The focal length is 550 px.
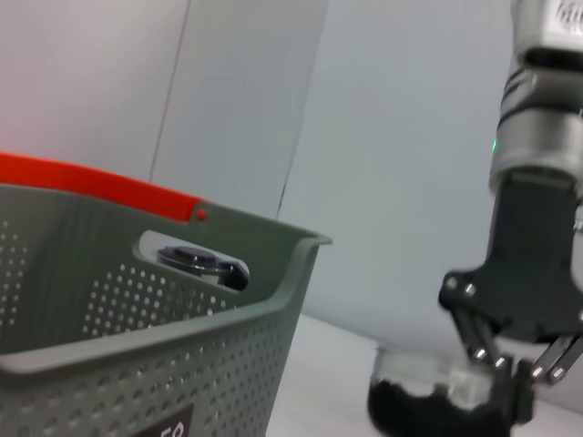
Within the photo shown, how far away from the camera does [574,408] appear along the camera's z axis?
2.548ft

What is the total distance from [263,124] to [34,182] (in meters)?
0.455

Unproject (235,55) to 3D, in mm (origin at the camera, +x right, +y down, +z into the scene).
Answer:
(-66, -221, 736)

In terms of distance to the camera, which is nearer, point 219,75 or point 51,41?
point 51,41

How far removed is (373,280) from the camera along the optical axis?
0.903m

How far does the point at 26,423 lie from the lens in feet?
0.568

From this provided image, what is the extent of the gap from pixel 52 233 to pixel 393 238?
1.853 feet

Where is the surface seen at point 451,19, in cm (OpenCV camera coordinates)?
(25.6, -31.3, 86.4)

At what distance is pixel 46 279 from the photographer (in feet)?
1.522

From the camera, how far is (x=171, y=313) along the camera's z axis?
1.465 feet

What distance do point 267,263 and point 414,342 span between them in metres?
0.532

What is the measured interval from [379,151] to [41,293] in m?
0.595

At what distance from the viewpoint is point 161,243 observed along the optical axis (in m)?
0.688

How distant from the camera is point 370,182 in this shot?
2.993ft

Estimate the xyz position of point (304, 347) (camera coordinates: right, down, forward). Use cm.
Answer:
(2.6, 17.3, 76.5)

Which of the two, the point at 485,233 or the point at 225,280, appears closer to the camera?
the point at 225,280

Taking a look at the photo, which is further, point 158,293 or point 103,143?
point 103,143

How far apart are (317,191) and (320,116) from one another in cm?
12.9

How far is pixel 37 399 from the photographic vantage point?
174 mm

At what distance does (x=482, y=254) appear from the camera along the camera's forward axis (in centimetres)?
83.2

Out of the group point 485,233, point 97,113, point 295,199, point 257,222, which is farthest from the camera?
point 295,199

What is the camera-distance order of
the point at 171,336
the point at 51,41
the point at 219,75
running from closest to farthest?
the point at 171,336, the point at 51,41, the point at 219,75

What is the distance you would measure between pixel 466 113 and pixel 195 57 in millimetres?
426
